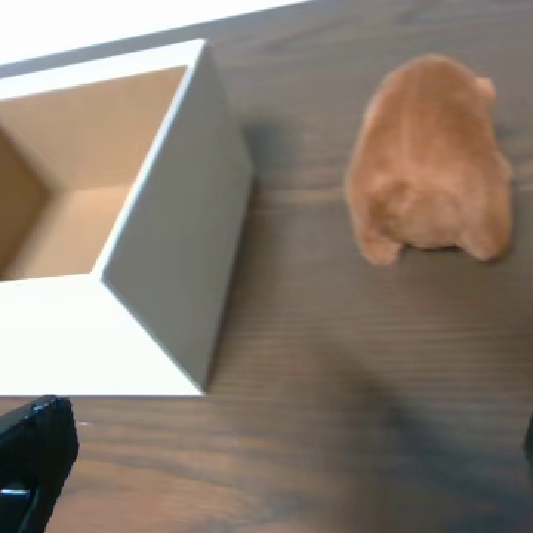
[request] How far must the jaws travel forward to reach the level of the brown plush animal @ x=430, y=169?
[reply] The brown plush animal @ x=430, y=169 is 15.2 centimeters ahead.
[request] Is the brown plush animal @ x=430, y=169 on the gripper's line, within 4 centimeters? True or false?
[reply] False
